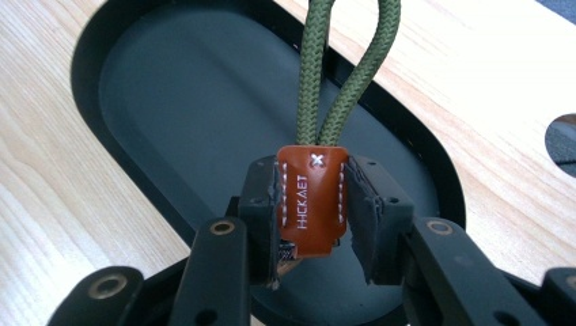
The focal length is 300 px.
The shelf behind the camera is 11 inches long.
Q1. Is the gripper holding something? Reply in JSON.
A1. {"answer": "yes"}

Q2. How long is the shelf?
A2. 11 inches

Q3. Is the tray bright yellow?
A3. No, it's black.

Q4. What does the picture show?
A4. A black gripper holds a brown leather piece with a green cord loop over a dark oval tray on a light wood surface.

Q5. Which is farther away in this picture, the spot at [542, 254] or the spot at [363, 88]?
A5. the spot at [542, 254]

